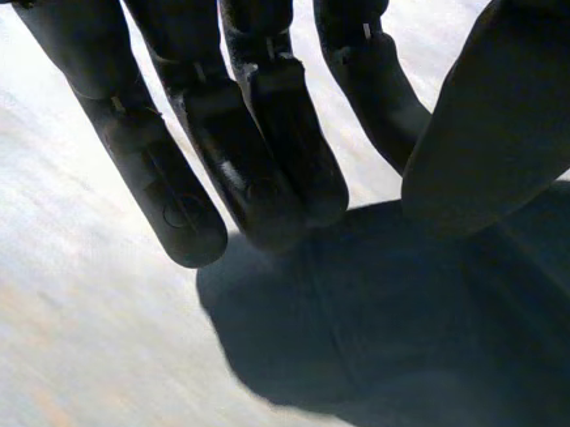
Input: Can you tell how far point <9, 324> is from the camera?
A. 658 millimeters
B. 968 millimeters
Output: A.
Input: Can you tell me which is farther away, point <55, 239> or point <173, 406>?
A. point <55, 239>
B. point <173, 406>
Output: A.
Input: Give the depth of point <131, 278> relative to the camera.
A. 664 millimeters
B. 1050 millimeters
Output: A.
